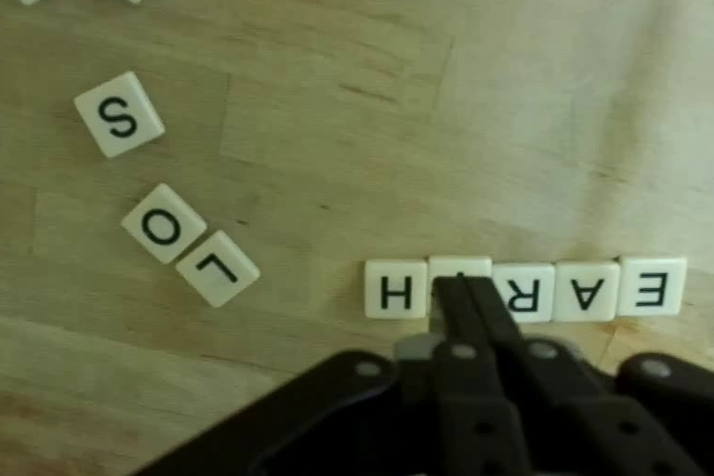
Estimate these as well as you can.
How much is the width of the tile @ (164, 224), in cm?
1.9 cm
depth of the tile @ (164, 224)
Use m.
0.202 m
